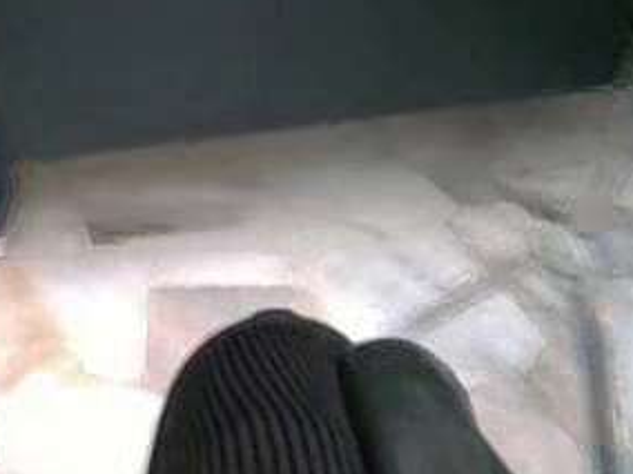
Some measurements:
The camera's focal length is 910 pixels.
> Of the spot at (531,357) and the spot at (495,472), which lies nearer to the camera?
spot at (495,472)
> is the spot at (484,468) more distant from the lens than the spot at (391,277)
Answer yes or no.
No.
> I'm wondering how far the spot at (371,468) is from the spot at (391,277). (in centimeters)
124.2
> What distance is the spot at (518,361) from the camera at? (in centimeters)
119.8
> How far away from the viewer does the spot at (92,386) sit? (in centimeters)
107.3
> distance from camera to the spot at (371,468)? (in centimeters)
7.2
